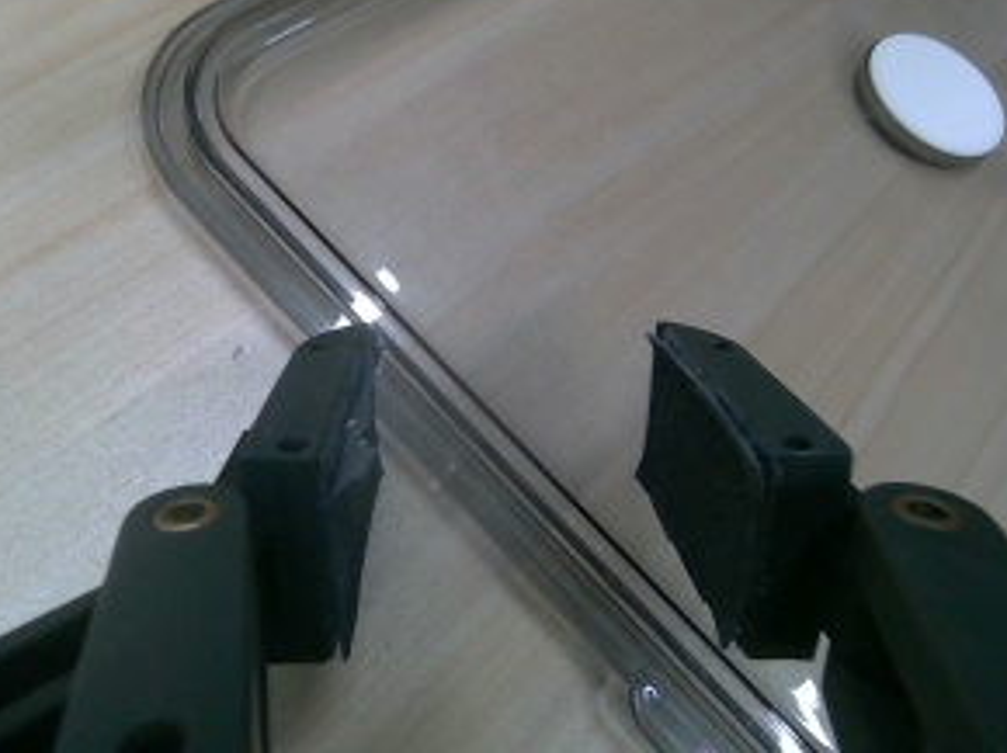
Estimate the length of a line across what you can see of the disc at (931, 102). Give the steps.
Physical size ≈ 3.5 cm
Edges: (869, 56), (992, 147)
Size in the image = √((992 − 869)² + (147 − 56)²) = 153 px
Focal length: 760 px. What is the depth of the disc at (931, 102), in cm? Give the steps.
Depth = focal length × physical size / size in the image = 760 × 3.5 / 153 = 17.4 cm
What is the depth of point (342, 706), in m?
0.100
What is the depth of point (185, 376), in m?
0.112
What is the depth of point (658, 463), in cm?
9.3
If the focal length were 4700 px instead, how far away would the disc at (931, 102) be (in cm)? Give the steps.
Depth = focal length × physical size / size in the image = 4700 × 3.5 / 153 = 107.5 cm
